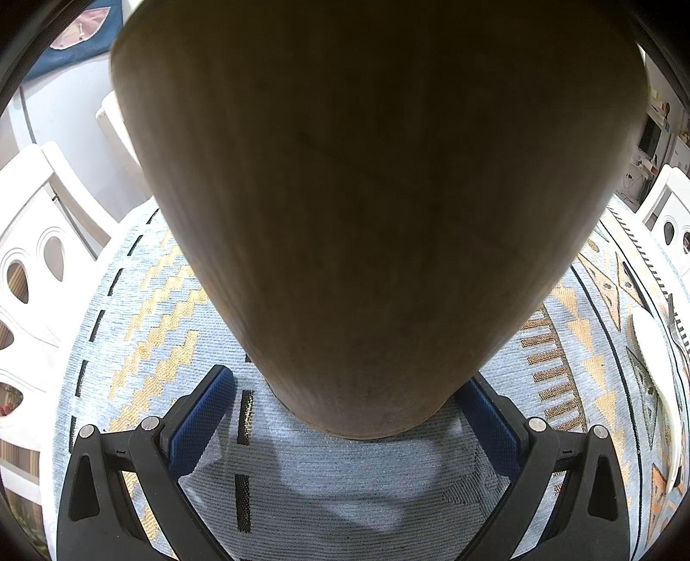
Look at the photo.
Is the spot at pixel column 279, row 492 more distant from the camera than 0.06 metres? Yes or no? yes
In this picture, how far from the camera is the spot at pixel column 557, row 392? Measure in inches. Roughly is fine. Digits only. 5
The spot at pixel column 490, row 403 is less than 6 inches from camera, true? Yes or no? yes
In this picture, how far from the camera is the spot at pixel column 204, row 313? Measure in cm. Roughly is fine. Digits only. 17
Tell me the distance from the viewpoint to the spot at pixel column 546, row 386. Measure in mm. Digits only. 133
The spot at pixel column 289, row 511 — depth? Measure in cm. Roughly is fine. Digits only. 10
